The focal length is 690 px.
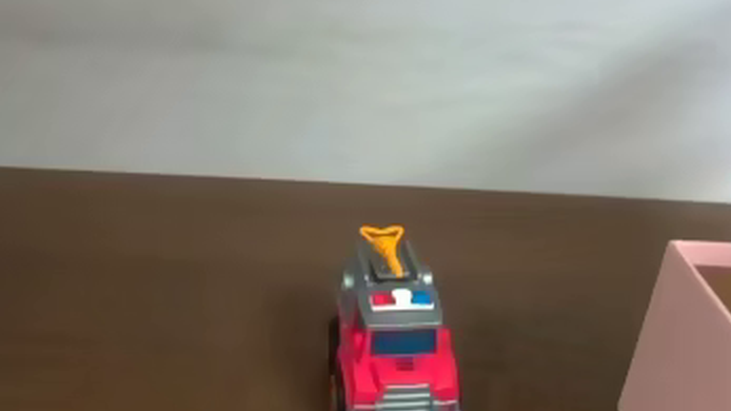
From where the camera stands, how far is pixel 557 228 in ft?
1.85

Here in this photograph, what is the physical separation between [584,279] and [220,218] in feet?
0.94

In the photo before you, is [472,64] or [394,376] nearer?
[394,376]

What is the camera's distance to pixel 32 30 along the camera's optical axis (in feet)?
1.93

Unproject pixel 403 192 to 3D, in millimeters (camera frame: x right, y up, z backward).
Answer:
(33, 10, -618)

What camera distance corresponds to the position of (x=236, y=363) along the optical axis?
0.39 meters

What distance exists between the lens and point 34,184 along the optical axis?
607 millimetres

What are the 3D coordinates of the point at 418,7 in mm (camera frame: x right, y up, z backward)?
(41, 158, -570)

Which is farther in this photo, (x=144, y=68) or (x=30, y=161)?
(x=30, y=161)

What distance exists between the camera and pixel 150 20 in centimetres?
58.1

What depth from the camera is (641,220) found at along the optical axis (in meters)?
0.59

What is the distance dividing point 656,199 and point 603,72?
0.13 m

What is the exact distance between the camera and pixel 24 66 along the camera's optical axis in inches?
23.65

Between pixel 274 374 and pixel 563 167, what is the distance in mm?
355

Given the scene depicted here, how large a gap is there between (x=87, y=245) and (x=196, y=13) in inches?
8.40

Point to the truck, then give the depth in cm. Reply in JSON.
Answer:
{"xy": [392, 355], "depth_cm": 33.1}

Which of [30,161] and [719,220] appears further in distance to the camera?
[30,161]

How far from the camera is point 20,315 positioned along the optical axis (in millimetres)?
420
